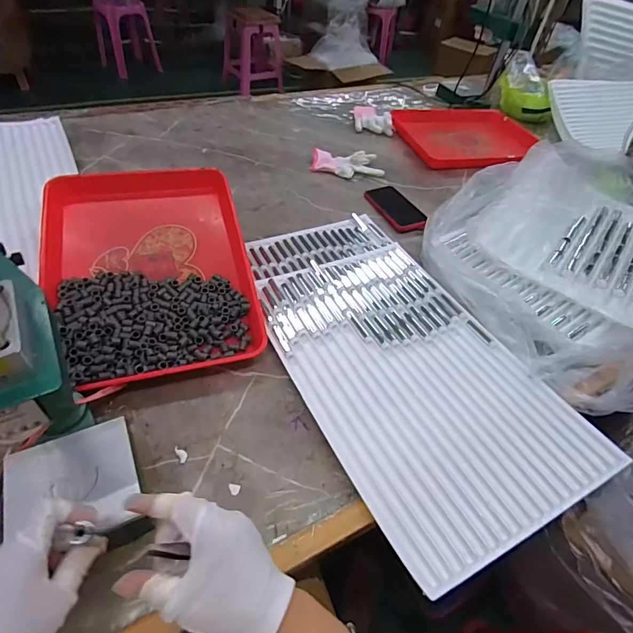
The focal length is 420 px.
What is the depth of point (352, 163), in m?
1.028
